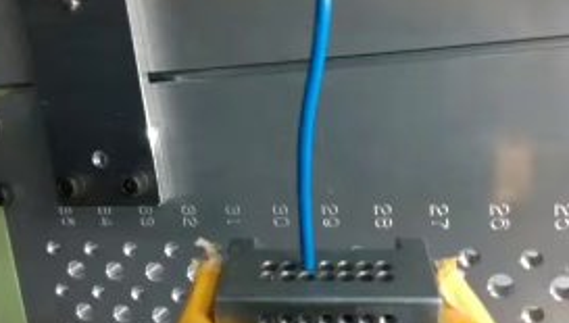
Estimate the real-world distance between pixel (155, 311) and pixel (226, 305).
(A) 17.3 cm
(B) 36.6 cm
A

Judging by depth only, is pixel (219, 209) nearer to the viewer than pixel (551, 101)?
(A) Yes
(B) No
B

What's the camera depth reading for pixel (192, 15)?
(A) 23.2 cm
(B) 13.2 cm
A

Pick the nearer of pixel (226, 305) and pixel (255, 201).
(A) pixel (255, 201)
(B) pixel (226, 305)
B

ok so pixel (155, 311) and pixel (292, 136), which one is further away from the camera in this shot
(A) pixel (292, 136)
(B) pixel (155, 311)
B

